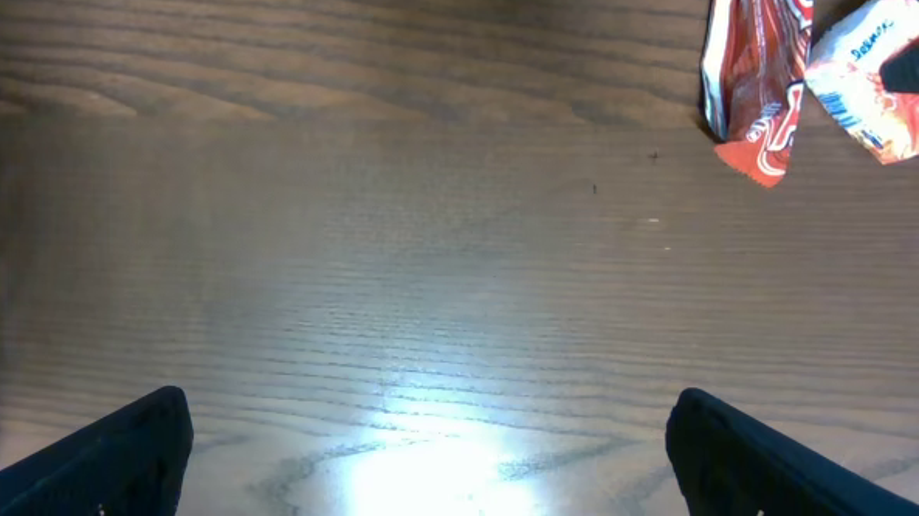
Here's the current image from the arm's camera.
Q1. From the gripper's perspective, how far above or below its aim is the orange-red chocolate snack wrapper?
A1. 5 centimetres up

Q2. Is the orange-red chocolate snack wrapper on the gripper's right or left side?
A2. Right

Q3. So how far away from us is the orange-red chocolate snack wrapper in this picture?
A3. Roughly 27 centimetres

